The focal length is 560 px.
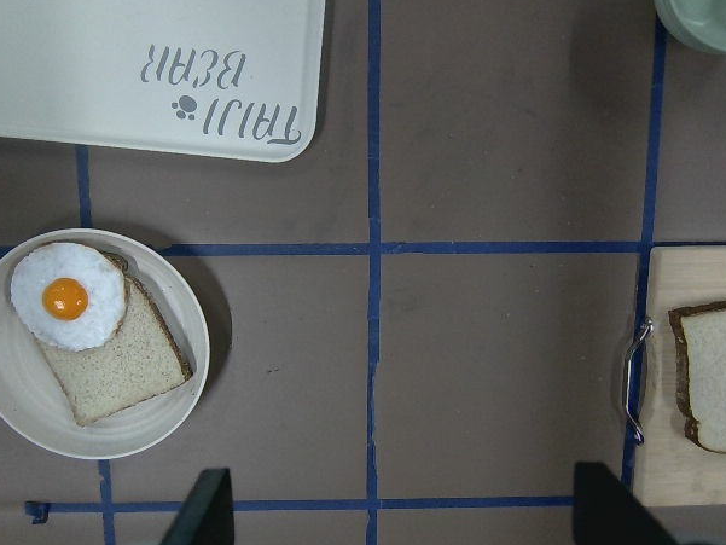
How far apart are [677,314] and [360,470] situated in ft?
1.013

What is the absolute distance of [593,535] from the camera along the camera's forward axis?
13.3cm

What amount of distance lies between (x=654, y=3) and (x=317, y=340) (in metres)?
0.397

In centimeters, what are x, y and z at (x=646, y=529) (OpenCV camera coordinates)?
(5.7, 5.1, 11.2)

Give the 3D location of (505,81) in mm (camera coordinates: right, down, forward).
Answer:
(118, -158, 467)

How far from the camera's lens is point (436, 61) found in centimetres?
46.3

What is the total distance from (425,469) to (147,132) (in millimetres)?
383

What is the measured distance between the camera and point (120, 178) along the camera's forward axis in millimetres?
470

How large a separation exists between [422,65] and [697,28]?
216mm

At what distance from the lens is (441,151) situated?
474 millimetres

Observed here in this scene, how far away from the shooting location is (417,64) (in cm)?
46.3

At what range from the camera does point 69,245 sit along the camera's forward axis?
0.454 metres

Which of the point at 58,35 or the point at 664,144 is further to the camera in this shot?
the point at 664,144

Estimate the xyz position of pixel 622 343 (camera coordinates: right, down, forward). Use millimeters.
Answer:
(233, 64, 506)

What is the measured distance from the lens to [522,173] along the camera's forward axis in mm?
479

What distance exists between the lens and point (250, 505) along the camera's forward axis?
51.9cm

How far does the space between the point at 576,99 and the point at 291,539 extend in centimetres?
46.8

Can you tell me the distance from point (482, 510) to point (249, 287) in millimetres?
300

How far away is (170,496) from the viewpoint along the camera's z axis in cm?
51.6
